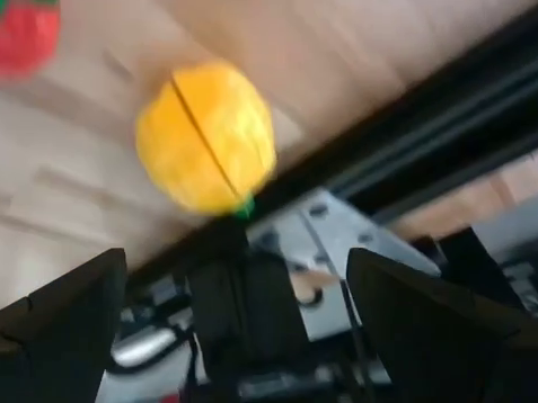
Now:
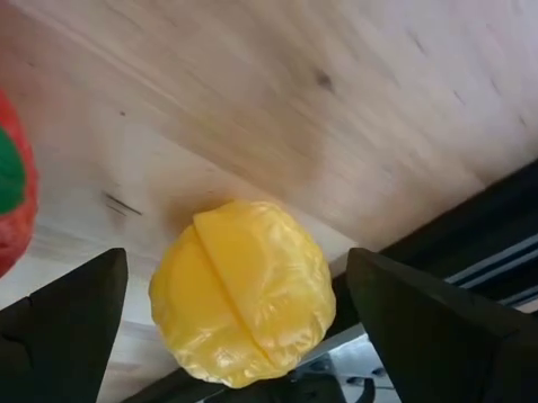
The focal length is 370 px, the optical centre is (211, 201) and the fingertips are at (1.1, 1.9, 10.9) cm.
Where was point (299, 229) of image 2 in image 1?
[250, 87]
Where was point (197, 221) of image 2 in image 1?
[175, 75]
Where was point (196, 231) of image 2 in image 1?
[174, 82]
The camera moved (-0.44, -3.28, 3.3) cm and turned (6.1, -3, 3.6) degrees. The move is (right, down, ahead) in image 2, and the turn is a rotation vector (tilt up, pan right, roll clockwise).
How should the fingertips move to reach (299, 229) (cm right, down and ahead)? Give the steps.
In image 1: (250, 87)
Lens distortion: small
With the camera's turn undone = (250, 87) rotated by (-6.1, 3, -3.6) degrees = (263, 126)
Shift in y = 126 - 229 = -103 px
Pixels from centre = 126 - 201 = -75 px
Depth = (focal length · move down - pixels from centre · move ahead) / shift = (370 · (-3.28) - (-75) · 3.3) / (-103) = (-1213.6 - (-247.5)) / (-103) = -966.1 / (-103) = 9.4 cm
Right of the camera = (x - centre x) · depth / focal length = (299 - 211) · 9.4 / 370 = 2.2 cm
Down from the camera = (y - centre y) · depth / focal length = (229 - 201) · 9.4 / 370 = 0.7 cm
Offset = (right, down, depth) - fingertips = (2.2, 0.7, 9.4) - (1.1, 1.9, 10.9) = (1.1, -1.2, -1.5) cm
Is that point where the fingertips would close? maybe
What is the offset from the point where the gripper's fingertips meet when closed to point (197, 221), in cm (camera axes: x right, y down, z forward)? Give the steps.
In image 1: (175, 75)
Lens distortion: small
With the camera's turn undone = (175, 75) rotated by (-6.1, 3, -3.6) degrees = (189, 120)
Shift in y = 120 - 221 = -101 px
Pixels from centre = 120 - 201 = -81 px
Depth = (focal length · move down - pixels from centre · move ahead) / shift = (370 · (-3.28) - (-81) · 3.3) / (-101) = (-1213.6 - (-267.3)) / (-101) = -946.3 / (-101) = 9.4 cm
Right of the camera = (x - centre x) · depth / focal length = (197 - 211) · 9.4 / 370 = -0.4 cm
Down from the camera = (y - centre y) · depth / focal length = (221 - 201) · 9.4 / 370 = 0.5 cm
Offset = (right, down, depth) - fingertips = (-0.4, 0.5, 9.4) - (1.1, 1.9, 10.9) = (-1.5, -1.4, -1.5) cm
Is that point where the fingertips would close? no
